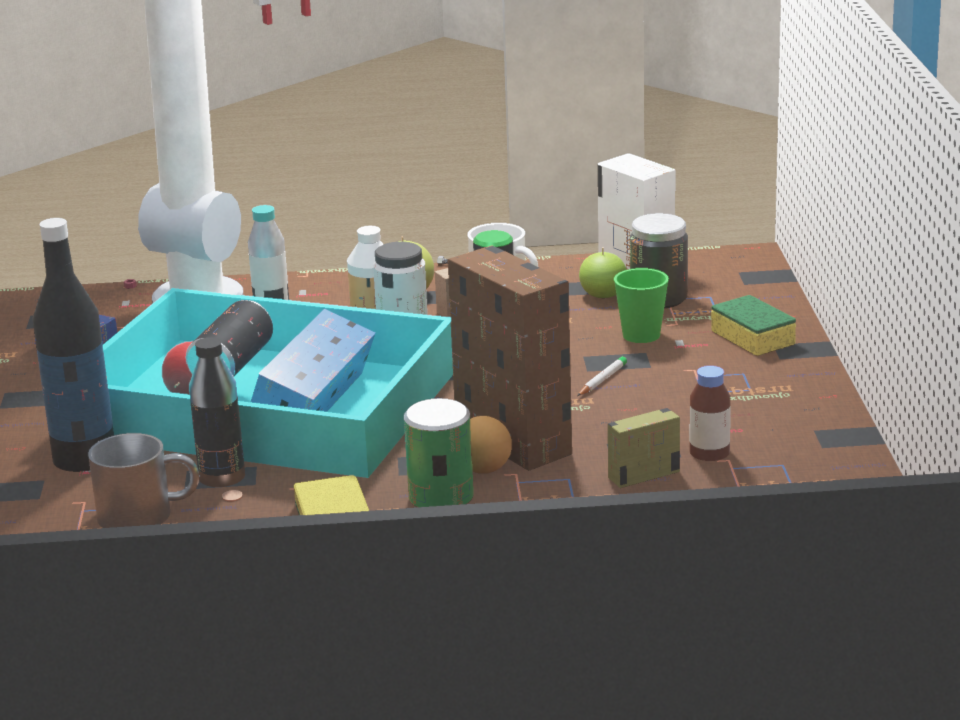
For this image, determine the depth of the pen at (603, 375).
About 2.58 metres.

What is the depth value of the spot at (293, 256)?
About 5.02 metres.

How far is the can at (237, 335) from the mug at (134, 480)?
About 0.30 metres.

If I'm looking through this camera, how far away is the bottle at (267, 256)?
About 2.77 metres.

If I'm looking through this camera, how far away is the mug at (134, 480)?
About 2.25 metres.

How far away does the can at (237, 335) sit from the point where this was shot?
About 2.50 metres.

Which of the spot at (153, 429) and the spot at (957, 664) is at the front, depth-wise?
The spot at (957, 664).

